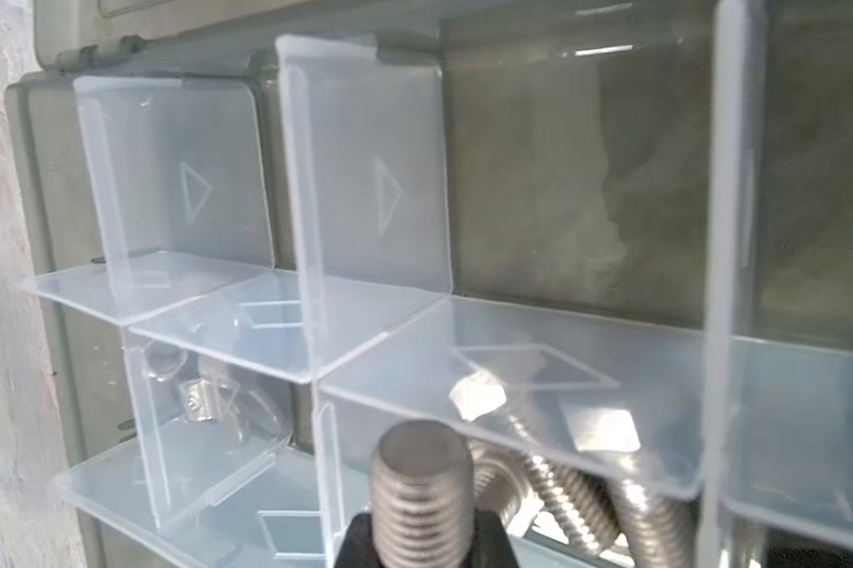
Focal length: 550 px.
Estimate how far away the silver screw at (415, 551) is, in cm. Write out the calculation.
True size ≈ 1.3 cm
Opposite edges: (376, 552), (469, 550)
Size in pixels = √((469 − 376)² + (552 − 550)²) = 93 px
Distance from the camera = focal length × true size / size in pixels = 550 × 1.3 / 93 = 7.7 cm
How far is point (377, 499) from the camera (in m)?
0.07
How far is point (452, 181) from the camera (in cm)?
15.0
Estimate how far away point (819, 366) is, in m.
0.10
